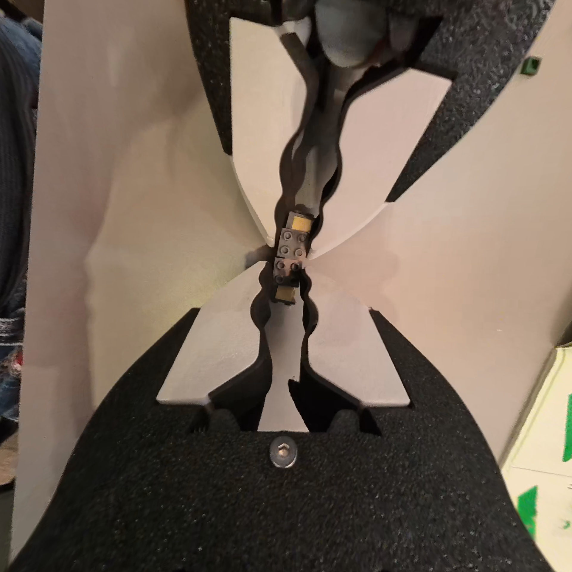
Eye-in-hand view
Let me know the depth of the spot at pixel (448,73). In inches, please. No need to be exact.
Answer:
3 in.
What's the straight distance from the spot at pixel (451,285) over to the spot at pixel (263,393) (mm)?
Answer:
153 mm.
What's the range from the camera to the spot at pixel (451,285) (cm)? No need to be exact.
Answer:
16 cm.
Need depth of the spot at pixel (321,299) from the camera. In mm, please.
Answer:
99 mm.
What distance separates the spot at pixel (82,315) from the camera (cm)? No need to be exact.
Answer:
16 cm.
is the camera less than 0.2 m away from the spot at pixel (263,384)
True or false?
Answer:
True.
